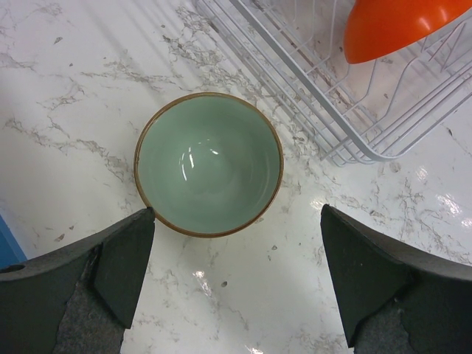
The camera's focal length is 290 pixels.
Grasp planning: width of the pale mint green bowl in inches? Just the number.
4.7
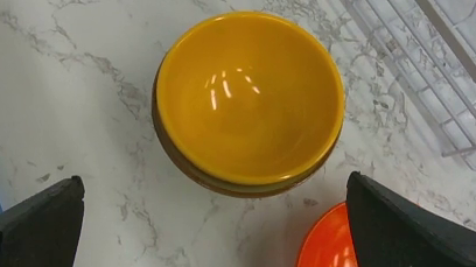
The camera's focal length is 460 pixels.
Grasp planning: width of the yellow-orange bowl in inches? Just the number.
4.3
